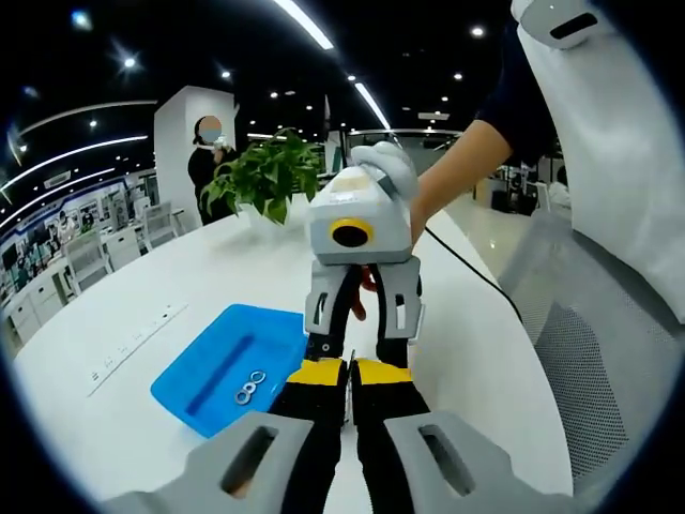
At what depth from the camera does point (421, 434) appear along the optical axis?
0.163ft

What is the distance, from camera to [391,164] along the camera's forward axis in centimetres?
13.9

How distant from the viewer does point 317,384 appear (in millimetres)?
83

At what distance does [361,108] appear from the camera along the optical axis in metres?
4.58

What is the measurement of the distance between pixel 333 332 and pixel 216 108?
12.884ft

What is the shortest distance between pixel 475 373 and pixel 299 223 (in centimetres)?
78.3

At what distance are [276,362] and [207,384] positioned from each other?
9.2cm

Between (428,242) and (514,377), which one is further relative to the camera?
(428,242)

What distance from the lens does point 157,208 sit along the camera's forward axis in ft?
6.24

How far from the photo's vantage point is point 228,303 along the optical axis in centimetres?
35.7

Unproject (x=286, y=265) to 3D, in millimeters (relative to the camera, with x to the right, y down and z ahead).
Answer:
(-139, 17, 501)

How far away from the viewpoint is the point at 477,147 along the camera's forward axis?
211 mm

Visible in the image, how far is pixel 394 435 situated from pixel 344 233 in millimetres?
117

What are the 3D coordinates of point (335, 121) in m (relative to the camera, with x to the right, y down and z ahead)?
(-0.294, -3.354, 4.853)

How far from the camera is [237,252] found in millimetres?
602

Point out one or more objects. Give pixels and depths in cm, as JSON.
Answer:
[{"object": "potted plant", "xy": [262, 181], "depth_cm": 56.8}, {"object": "container", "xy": [215, 371], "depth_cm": 21.0}]

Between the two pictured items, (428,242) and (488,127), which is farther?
(428,242)

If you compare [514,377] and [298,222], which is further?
[298,222]
